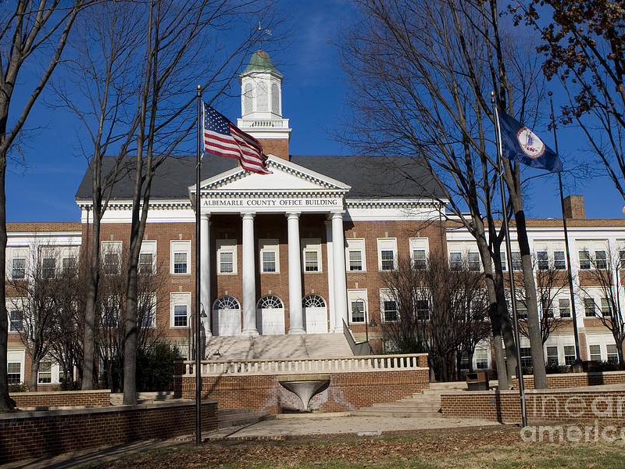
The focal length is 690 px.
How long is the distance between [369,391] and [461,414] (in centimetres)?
759

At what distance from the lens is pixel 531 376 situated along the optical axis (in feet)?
88.6

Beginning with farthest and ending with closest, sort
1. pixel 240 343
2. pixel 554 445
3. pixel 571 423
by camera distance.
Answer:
pixel 240 343, pixel 571 423, pixel 554 445

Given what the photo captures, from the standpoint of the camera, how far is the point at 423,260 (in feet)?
138

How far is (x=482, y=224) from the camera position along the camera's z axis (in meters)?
23.3

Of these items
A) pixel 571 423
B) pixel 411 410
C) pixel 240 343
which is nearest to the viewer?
pixel 571 423

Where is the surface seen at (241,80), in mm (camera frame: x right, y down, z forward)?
(-4930, -10704, 47937)

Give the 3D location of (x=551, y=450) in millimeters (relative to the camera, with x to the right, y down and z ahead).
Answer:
(3970, 3581, 11399)

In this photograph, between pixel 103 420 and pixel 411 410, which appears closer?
pixel 103 420

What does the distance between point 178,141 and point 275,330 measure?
71.1 feet

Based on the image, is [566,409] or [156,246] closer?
[566,409]

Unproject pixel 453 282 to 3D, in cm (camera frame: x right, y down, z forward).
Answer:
(772, 263, 3766)

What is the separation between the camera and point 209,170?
1897 inches

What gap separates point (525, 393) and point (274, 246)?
1097 inches

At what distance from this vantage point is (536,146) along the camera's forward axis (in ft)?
57.9

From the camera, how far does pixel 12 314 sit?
1628 inches

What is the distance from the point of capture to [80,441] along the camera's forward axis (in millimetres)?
13930

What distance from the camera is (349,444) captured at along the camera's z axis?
13508 mm

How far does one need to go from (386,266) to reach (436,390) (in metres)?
17.2

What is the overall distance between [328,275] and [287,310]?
3.40 metres

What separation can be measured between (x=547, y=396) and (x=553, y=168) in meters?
5.74

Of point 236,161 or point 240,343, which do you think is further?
point 236,161

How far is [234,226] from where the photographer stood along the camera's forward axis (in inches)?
1688
